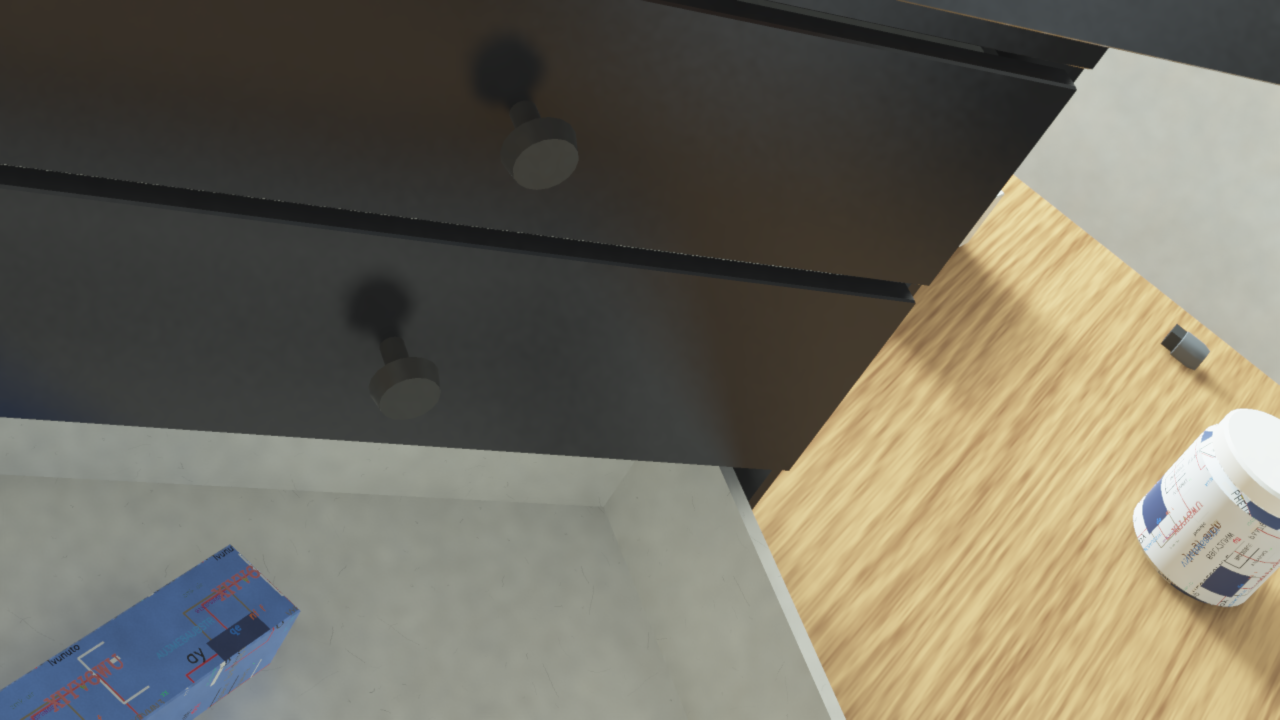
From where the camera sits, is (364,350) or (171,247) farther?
(364,350)

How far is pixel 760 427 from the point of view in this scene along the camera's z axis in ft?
3.163

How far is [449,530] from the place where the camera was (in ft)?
3.434

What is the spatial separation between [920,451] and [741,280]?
1.432 ft

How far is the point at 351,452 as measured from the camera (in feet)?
3.315

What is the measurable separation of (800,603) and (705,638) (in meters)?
0.129

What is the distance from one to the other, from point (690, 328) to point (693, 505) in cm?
17.0

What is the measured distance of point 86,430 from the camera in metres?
0.939

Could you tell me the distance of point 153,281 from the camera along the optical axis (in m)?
0.773

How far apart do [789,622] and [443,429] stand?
0.191 m

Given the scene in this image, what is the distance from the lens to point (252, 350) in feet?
2.683

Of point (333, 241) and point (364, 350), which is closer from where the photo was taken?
point (333, 241)

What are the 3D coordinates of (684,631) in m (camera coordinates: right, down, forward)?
(0.021, 0.130, 1.040)

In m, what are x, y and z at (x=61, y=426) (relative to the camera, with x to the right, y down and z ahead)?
(-0.249, 0.029, 0.932)

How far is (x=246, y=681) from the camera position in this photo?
0.926 metres

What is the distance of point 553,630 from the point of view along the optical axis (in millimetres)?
1032

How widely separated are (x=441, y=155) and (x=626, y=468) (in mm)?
350

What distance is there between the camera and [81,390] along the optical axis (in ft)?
2.637

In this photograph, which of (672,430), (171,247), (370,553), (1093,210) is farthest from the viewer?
(1093,210)

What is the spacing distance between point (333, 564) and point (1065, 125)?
1.008 meters

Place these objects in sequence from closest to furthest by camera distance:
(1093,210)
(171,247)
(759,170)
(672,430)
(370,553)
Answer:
(171,247) → (759,170) → (672,430) → (370,553) → (1093,210)

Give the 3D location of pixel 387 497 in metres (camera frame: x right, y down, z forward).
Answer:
(-0.122, 0.066, 1.043)
